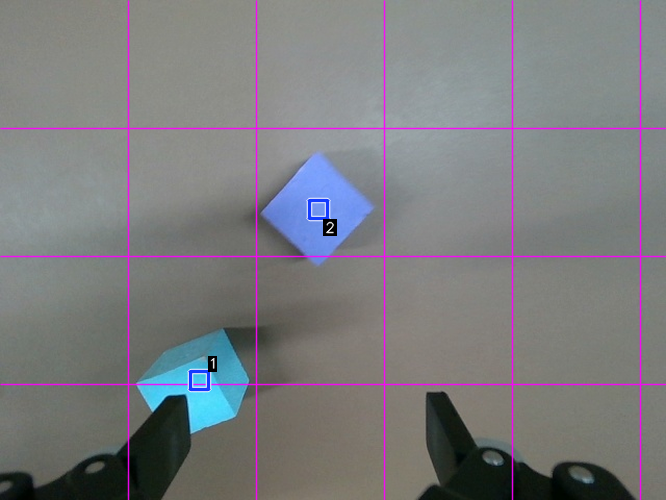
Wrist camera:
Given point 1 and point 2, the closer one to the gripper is point 2.
